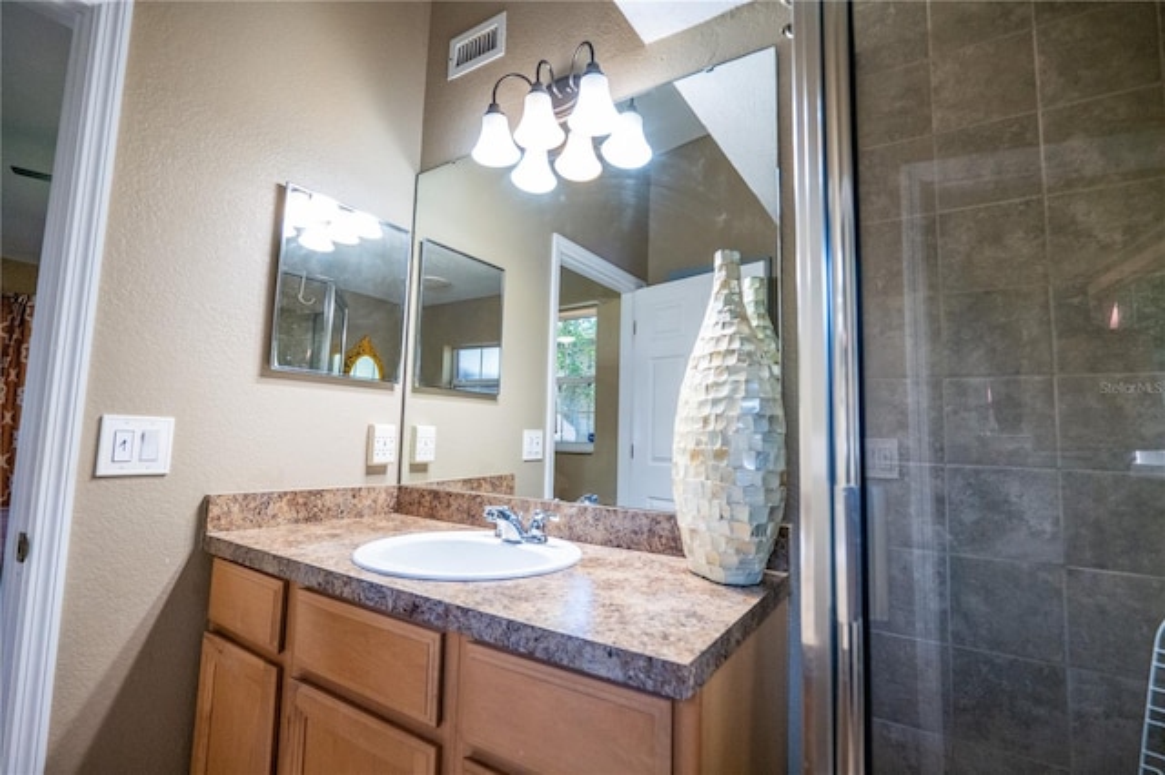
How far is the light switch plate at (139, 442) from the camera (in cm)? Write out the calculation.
Edges: (97, 446), (173, 446)
Actual size: about 15.7 cm
Size in pixels = 173 - 97 = 76 px
Focal length: about 520 px
Depth = focal length * actual size / size in pixels = 520 * 15.7 / 76 = 107.4 cm
